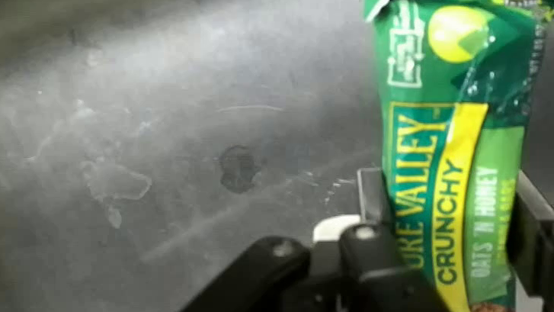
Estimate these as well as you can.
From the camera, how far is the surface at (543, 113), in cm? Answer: 22.6 cm.
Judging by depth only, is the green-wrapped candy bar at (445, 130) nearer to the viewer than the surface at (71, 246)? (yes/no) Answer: Yes.
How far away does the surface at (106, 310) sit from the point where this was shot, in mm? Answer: 316 mm.
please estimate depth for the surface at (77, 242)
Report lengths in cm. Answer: 30.6 cm.
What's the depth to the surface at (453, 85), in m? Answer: 0.128 m.
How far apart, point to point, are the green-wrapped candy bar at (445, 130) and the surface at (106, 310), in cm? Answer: 24.3 cm.
